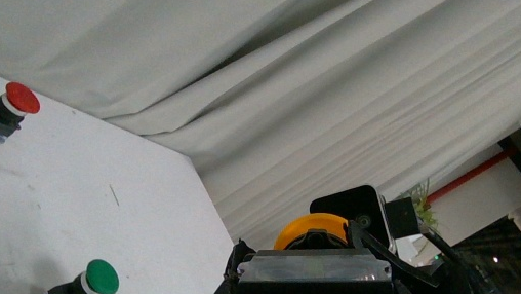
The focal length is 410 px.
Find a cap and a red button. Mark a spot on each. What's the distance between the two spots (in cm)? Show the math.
Cap: pixel (102, 278), depth ≈ 39.0 cm
Red button: pixel (22, 98), depth ≈ 42.4 cm
Offset in the image plane ≈ 20.5 cm
Depth offset = 42.4 − 39.0 = 3.4 cm
Straight-line distance = √(offset in the image plane² + depth offset²) = √(20.5² + 3.4²) = 20.8 cm
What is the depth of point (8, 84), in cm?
41.5
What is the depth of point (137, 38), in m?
0.562
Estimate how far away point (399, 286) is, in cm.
9.3
